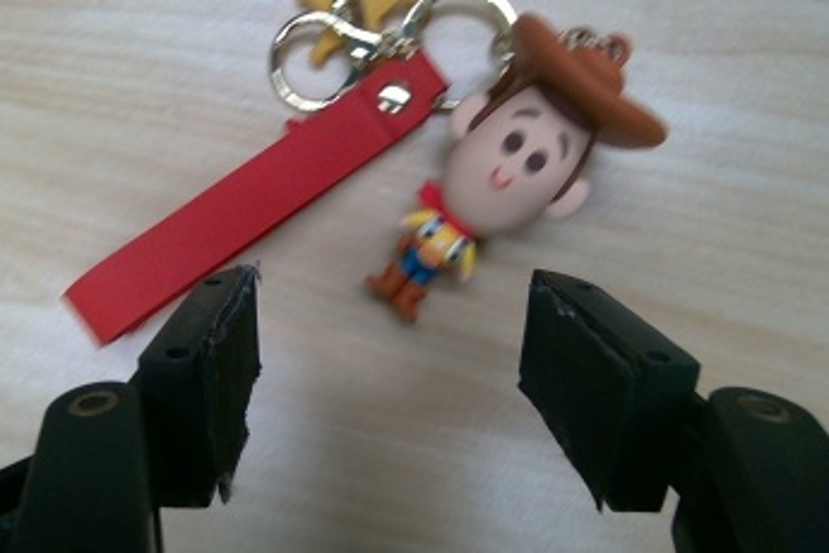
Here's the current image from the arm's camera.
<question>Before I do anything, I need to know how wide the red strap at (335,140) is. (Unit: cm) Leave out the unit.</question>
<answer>1.6</answer>
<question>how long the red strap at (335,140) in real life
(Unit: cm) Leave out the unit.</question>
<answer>10.6</answer>
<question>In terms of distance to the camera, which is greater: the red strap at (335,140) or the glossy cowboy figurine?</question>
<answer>red strap</answer>
